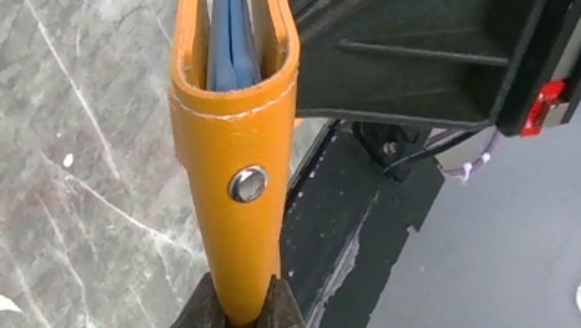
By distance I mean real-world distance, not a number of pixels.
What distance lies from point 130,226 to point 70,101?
0.273 ft

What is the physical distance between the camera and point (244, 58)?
10.3cm

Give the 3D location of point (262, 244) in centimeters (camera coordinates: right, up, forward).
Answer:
(-0.5, -1.4, 10.7)

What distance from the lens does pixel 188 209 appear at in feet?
1.374

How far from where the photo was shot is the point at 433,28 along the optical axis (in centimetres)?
18.4

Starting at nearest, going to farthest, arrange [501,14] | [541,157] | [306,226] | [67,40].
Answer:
[501,14] → [67,40] → [306,226] → [541,157]

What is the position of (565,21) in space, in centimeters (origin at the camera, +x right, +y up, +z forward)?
(7.0, 3.6, 16.8)

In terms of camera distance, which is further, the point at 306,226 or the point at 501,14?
the point at 306,226

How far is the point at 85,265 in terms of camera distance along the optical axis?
0.368 meters

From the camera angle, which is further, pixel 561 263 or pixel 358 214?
pixel 561 263

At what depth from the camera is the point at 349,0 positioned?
0.170 m

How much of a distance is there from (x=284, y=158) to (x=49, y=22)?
319 mm

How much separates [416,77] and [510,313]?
0.515 meters

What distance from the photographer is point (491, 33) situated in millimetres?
185

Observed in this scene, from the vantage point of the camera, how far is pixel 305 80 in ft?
0.605

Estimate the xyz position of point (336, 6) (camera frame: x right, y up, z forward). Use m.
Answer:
(0.012, 0.041, 0.171)

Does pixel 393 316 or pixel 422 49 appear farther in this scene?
pixel 393 316

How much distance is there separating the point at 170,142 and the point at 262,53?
0.319m

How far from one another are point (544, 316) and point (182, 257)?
0.454 m

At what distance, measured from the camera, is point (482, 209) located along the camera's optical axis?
24.84 inches

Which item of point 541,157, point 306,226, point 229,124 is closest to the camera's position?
point 229,124

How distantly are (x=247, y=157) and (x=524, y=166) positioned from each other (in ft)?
2.126

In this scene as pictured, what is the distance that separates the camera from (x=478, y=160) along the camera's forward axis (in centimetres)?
62.0
